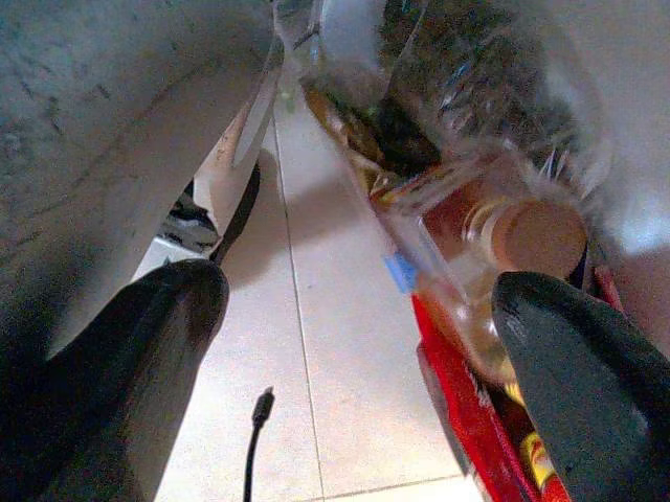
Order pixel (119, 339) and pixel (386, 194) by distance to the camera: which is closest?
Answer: Pixel (119, 339)
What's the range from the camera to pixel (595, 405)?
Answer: About 6.8 cm
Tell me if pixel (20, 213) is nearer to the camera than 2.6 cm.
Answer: No
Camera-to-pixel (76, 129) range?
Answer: About 7.3 cm
